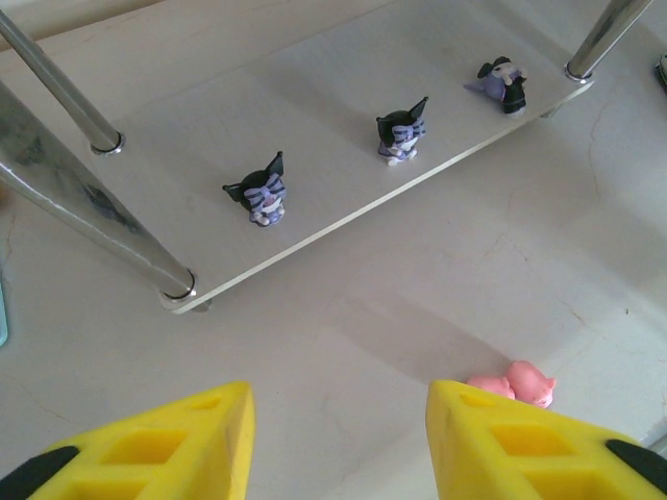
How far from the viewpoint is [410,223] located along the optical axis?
0.439 meters

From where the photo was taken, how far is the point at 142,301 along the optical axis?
1.302 feet

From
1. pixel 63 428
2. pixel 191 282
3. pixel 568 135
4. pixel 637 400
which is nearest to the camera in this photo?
pixel 191 282

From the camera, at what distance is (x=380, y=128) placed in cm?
34.7

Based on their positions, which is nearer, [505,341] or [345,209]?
[345,209]

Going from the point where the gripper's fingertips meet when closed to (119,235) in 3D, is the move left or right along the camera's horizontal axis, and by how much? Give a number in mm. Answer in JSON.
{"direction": "left", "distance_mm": 118}

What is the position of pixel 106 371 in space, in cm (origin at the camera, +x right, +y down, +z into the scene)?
(-20.9, 11.2, 37.4)

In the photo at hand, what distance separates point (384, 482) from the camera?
353 millimetres

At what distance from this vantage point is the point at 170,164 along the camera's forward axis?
14.84 inches

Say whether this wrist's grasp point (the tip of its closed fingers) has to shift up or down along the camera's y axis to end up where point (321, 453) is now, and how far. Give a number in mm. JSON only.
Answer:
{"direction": "down", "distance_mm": 145}

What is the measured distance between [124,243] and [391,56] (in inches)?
13.26

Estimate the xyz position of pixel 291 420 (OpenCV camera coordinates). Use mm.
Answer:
(-38, 154, 367)

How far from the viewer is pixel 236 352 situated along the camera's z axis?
0.385m

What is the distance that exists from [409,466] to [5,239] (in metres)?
0.450

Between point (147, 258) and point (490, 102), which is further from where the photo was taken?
point (490, 102)

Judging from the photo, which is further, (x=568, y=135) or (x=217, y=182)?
(x=568, y=135)

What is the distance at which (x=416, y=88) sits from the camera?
420mm

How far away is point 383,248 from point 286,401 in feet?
0.582

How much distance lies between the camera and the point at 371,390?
379 mm

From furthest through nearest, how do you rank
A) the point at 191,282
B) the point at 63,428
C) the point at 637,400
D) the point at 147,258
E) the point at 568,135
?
1. the point at 568,135
2. the point at 637,400
3. the point at 63,428
4. the point at 191,282
5. the point at 147,258

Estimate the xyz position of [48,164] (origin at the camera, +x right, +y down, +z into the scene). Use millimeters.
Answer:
(-114, -34, 162)

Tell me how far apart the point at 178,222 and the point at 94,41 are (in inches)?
12.54

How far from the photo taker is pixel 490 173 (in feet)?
1.525

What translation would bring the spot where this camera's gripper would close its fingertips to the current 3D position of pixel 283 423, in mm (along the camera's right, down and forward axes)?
(-46, 121, 272)

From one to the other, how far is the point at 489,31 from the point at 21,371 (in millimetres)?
584

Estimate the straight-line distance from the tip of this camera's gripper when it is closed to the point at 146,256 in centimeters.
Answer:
20.3
